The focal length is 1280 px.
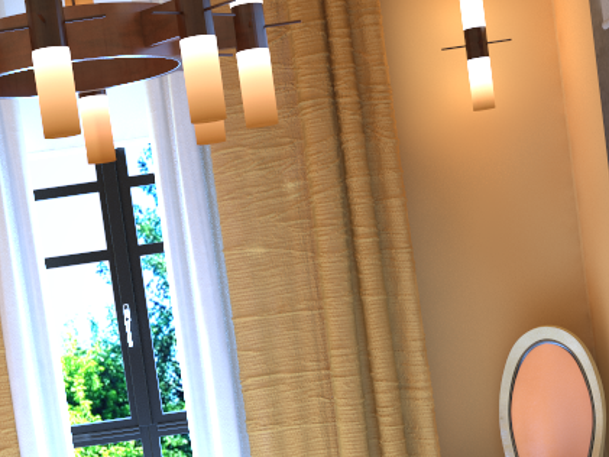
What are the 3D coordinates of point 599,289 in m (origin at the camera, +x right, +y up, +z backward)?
(1.18, -0.25, -5.26)

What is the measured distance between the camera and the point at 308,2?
5.15m

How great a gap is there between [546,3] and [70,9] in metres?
2.80

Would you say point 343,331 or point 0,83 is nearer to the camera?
point 0,83

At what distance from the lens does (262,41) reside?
3.43 metres

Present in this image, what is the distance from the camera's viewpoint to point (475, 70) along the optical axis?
17.0 feet

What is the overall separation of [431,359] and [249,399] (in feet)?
2.58

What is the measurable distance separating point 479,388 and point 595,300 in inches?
23.1

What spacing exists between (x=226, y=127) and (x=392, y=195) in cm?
72

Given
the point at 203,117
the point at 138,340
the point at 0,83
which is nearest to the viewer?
the point at 203,117

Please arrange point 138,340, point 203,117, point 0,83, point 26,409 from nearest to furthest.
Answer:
point 203,117 → point 0,83 → point 26,409 → point 138,340

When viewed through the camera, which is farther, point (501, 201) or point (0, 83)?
point (501, 201)

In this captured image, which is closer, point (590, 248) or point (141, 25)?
point (141, 25)

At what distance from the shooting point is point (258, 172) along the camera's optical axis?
204 inches

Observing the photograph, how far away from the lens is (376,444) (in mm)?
5230

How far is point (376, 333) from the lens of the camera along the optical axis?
515 centimetres

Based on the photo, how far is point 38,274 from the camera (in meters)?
5.19

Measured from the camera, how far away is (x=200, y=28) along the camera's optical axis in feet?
10.1

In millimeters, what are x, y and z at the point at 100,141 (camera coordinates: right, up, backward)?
(-615, 264, -3860)

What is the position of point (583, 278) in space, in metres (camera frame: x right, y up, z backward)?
(1.15, -0.21, -5.43)

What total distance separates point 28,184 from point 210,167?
750mm

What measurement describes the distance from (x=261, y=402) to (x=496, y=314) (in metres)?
1.05

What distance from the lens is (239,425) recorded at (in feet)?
17.3
